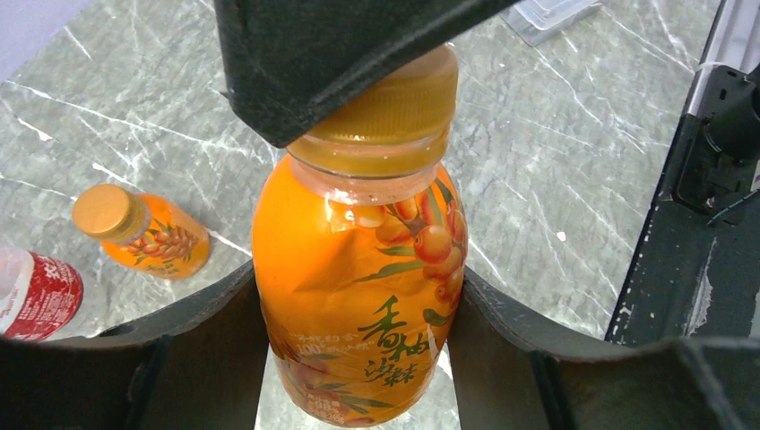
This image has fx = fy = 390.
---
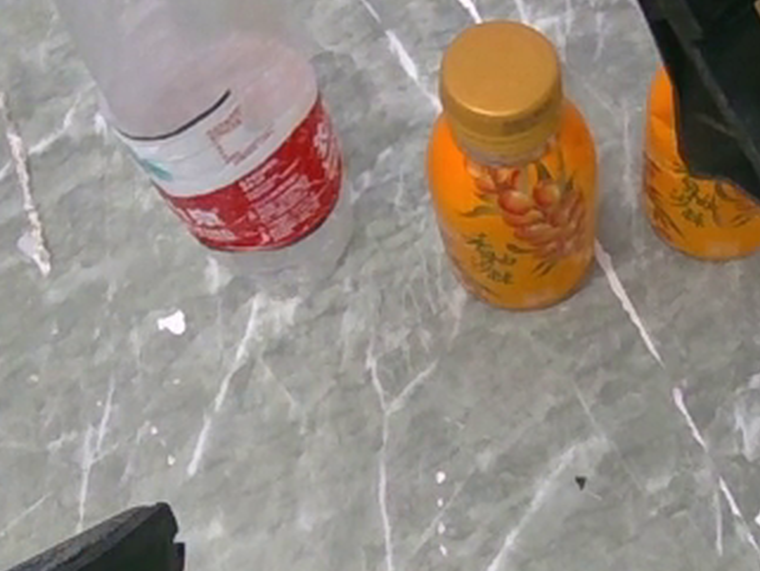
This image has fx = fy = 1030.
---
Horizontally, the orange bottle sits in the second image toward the right.
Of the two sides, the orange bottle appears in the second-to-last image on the left.
